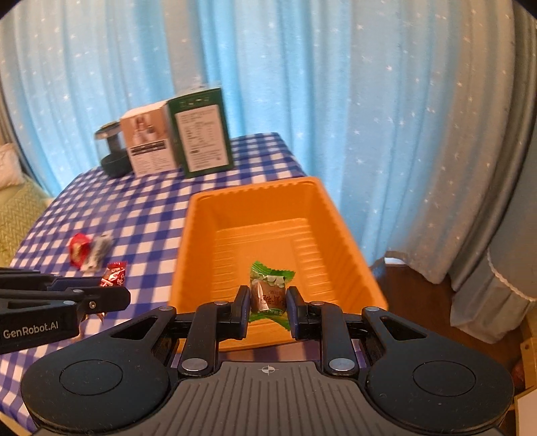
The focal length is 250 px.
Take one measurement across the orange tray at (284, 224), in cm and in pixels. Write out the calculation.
Actual span: about 22.0 cm
Opposite edges: (180, 244), (356, 245)
Apparent span = sqrt((356 - 180)^2 + (245 - 244)^2) = 176 px
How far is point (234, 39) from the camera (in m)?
0.62
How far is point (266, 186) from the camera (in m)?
0.41
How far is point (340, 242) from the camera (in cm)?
29.9
